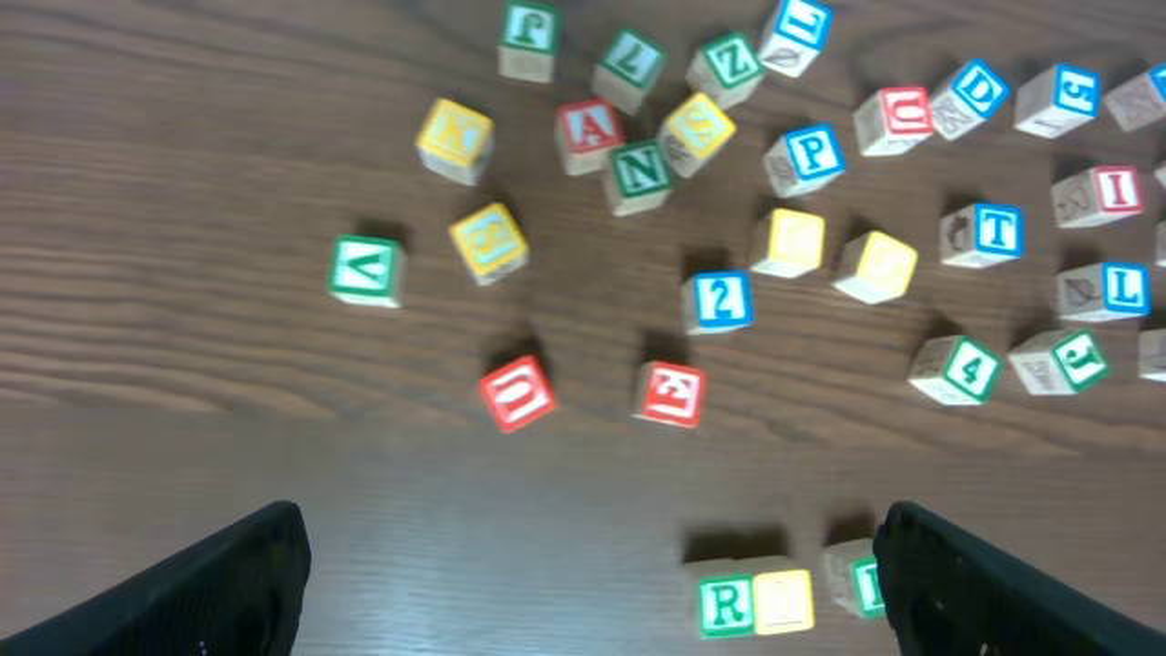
the red-lettered cube at (x=516, y=389) width, estimated: 3.2 cm
the green-framed cube at (x=367, y=283) camera distance: 29.8 cm
the red-lettered cube at (x=516, y=389) depth estimate: 30.0 cm
